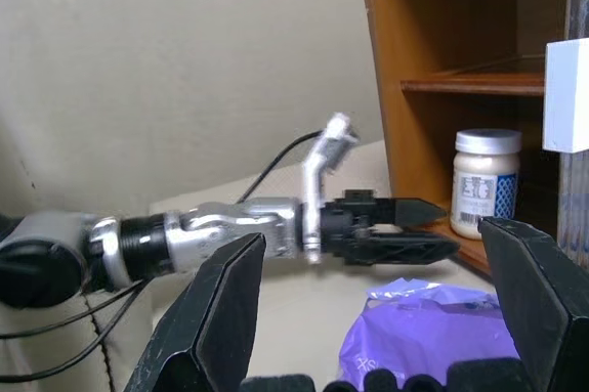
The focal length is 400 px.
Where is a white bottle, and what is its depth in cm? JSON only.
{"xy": [487, 164], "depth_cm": 34.6}
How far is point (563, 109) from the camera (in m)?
0.22
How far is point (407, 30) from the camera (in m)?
0.40
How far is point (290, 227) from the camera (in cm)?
34.4
